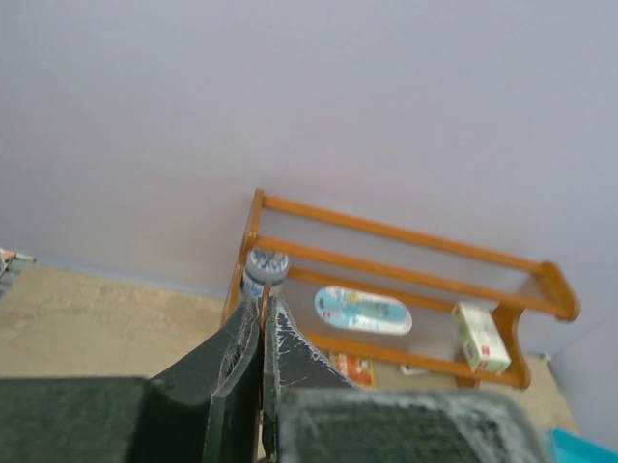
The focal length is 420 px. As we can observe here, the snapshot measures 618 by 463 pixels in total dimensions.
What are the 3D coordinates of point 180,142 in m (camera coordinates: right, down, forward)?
(-0.184, -0.127, 0.582)

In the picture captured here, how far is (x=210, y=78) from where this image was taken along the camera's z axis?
523 millimetres

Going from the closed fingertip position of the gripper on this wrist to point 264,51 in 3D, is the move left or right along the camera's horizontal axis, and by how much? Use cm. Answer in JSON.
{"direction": "left", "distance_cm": 4.0}

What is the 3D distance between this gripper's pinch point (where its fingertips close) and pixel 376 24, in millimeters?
440

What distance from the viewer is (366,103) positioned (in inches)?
21.55

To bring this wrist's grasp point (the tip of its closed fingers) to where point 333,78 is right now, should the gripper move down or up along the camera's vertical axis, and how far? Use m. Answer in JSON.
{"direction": "up", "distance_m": 0.219}

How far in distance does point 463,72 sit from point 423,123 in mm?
78

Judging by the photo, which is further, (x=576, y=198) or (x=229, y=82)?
(x=576, y=198)

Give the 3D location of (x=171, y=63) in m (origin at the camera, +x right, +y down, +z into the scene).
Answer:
(-0.173, -0.211, 0.510)

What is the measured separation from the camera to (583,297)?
2.707ft

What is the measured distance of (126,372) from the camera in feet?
2.126

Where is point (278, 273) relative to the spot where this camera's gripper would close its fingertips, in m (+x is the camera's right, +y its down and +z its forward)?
(-0.030, 0.035, 0.459)

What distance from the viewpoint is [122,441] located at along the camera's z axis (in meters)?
0.029

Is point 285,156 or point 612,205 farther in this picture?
point 612,205

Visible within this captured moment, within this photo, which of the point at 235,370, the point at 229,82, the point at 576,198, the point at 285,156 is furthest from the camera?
the point at 576,198

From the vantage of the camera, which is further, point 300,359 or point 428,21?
point 428,21

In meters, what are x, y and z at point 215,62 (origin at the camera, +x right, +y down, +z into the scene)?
(-0.116, -0.210, 0.510)

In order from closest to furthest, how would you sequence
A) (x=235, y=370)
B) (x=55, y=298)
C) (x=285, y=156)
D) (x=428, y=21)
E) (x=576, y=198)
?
(x=235, y=370)
(x=428, y=21)
(x=285, y=156)
(x=576, y=198)
(x=55, y=298)

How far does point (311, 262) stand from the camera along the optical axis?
2.370 ft

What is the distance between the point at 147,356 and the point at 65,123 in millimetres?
385

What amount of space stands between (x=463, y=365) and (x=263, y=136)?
468 millimetres

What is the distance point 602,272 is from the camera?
776mm

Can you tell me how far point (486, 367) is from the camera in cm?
65.8

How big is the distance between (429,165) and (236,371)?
0.578 m

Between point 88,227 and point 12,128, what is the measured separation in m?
0.192

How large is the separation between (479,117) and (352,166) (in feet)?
0.587

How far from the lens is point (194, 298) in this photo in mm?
789
